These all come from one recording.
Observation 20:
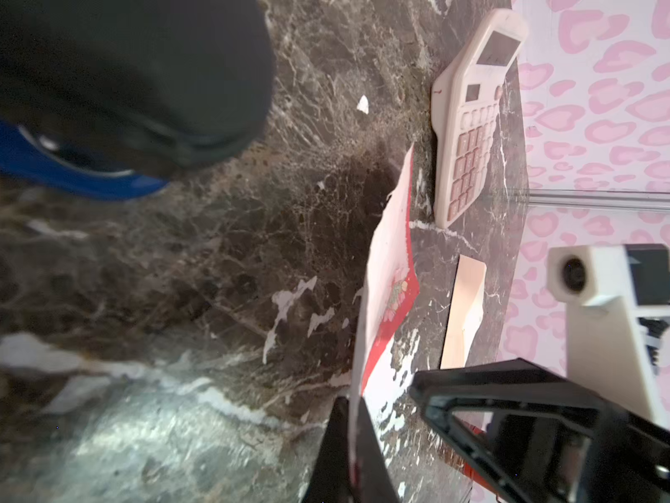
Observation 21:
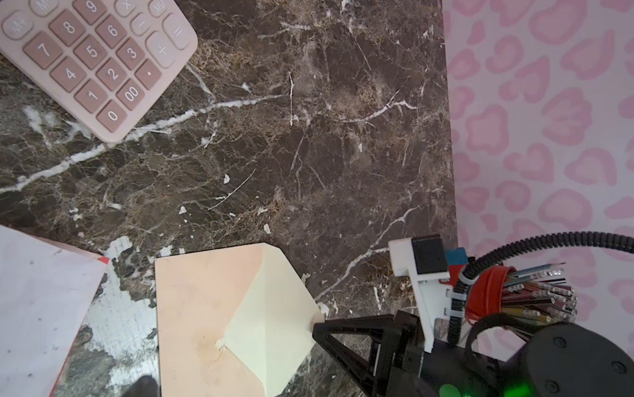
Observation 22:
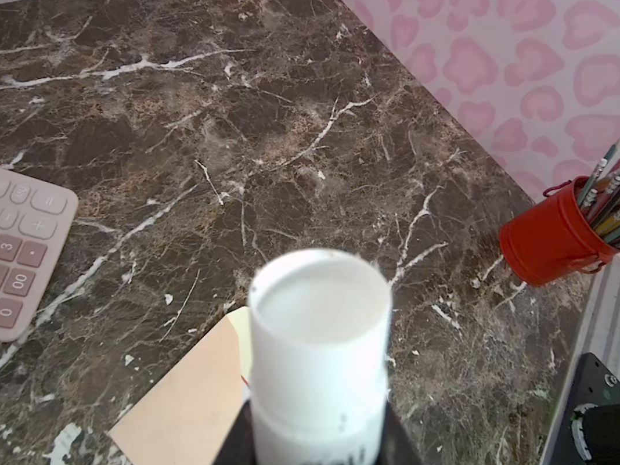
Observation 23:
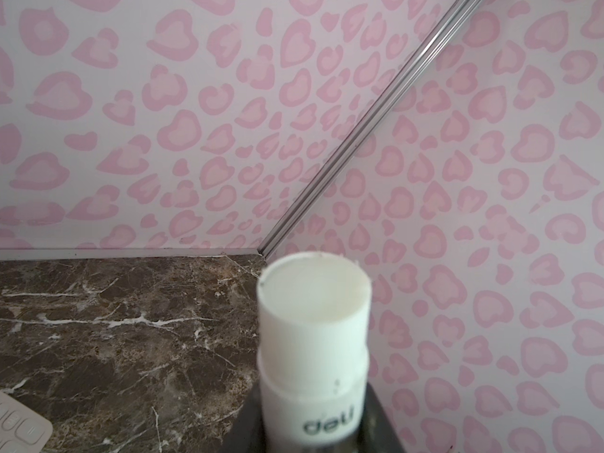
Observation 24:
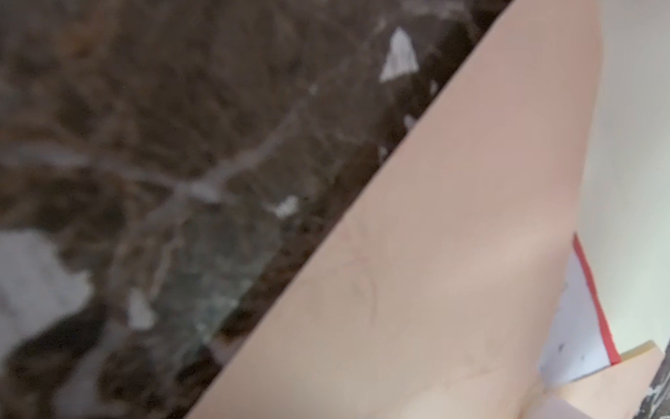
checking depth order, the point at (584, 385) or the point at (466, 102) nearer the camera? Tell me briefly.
The point at (466, 102), it seems.

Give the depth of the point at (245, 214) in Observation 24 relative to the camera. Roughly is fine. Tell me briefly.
6 cm or so.

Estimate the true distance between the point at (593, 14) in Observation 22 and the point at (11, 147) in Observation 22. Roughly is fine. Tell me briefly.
Estimated: 70 cm.

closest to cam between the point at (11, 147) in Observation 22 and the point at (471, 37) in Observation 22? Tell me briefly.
The point at (11, 147) in Observation 22 is closer.

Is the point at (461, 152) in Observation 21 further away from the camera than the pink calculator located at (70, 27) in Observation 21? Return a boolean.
true

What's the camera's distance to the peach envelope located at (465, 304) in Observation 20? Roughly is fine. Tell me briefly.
Around 36 cm.

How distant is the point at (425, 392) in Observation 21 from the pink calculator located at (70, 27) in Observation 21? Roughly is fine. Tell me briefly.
They're about 26 cm apart.

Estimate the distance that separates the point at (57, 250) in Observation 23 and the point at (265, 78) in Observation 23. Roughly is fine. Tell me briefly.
roughly 43 cm

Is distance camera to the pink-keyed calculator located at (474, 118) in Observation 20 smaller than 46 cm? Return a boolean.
true

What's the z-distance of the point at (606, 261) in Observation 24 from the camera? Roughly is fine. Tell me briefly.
11 cm, roughly.

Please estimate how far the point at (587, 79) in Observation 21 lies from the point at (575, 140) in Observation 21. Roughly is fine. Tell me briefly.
Looks like 9 cm.

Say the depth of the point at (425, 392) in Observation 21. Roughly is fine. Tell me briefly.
I'd say 8 cm.

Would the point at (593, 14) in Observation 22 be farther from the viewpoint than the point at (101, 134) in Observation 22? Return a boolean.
true

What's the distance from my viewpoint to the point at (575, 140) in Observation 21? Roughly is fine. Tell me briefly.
Maybe 60 cm.

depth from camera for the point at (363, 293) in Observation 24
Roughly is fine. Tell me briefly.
Around 7 cm.

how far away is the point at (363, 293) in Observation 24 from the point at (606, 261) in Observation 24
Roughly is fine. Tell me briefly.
8 cm or so.

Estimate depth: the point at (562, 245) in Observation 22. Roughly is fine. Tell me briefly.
Maybe 46 cm.

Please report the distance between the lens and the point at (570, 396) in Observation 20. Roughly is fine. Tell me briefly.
Estimated at 13 cm.

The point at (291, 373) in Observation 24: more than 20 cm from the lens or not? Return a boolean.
false

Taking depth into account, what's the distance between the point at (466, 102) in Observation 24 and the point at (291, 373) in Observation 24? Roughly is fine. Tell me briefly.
Just about 5 cm.

